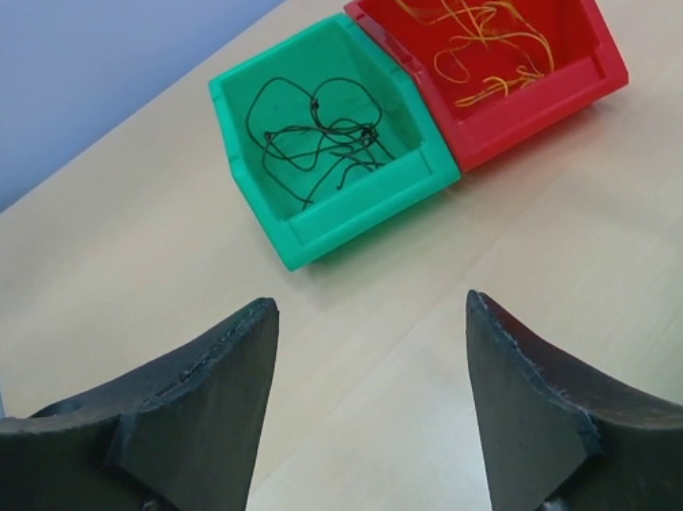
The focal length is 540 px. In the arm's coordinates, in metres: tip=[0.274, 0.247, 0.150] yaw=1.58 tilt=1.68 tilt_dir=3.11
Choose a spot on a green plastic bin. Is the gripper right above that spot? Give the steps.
Green plastic bin: pixel (361, 195)
Spot straight below the gripper: (479, 485)
Offset right in the image ≈ -0.040 m
Offset up in the image ≈ 0.156 m
Image right, in the arm's axes = (cos(yaw), sin(yaw)) = (cos(1.58), sin(1.58)) = (-0.009, 1.000)
Image up, in the arm's axes = (-sin(yaw), cos(yaw)) = (-1.000, -0.009)
Move = offset right * image right + offset up * image up = -0.040 * (-0.009, 1.000) + 0.156 * (-1.000, -0.009) = (-0.156, -0.041) m
Goal = tip + move = (0.274, 0.247) + (-0.156, -0.041) = (0.118, 0.206) m
Distance to move = sqrt((-0.156)^2 + (-0.041)^2) = 0.161 m
Lined up (within 0.02 m)? 0.161 >= 0.02, so no
